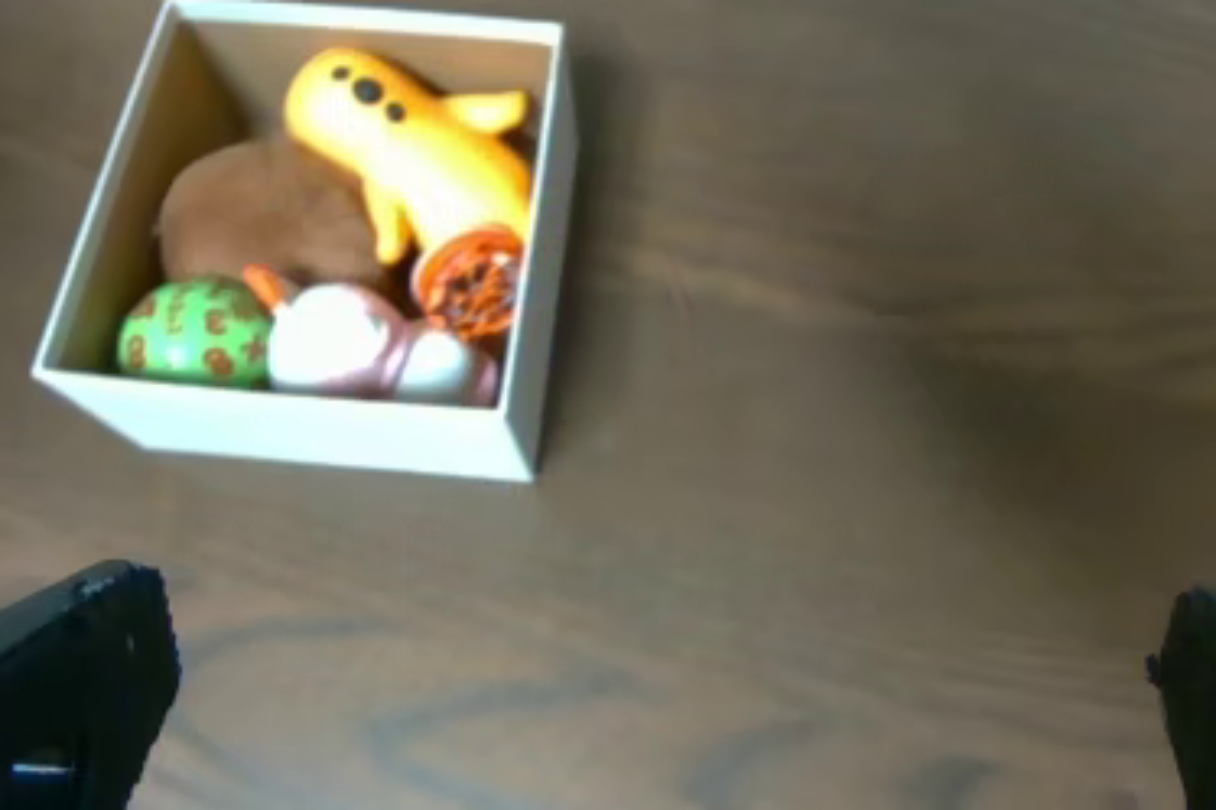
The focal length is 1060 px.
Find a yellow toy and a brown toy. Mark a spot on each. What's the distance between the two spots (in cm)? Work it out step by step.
Yellow toy: at (411, 135), depth ≈ 48.0 cm
Brown toy: at (264, 206), depth ≈ 45.6 cm
Offset in the image plane ≈ 6.7 cm
Depth offset = 48.0 - 45.6 = 2.4 cm
Distance = √(offset in the image plane² + depth offset²) = √(6.7² + 2.4²) = 7.1 cm
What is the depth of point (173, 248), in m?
0.45
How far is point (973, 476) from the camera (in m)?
0.49
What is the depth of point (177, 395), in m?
0.41
